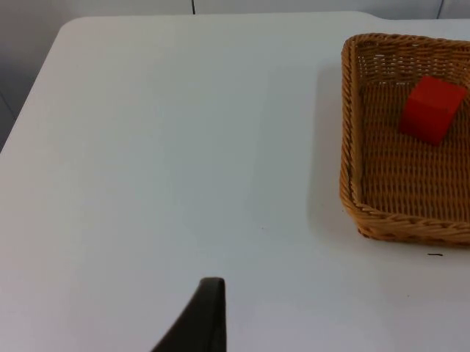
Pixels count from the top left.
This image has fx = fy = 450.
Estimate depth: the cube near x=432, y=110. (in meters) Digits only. 0.474
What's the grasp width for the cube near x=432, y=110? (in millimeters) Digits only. 50
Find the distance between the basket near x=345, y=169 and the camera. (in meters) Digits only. 0.425
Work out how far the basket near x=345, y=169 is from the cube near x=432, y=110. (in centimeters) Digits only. 13.0
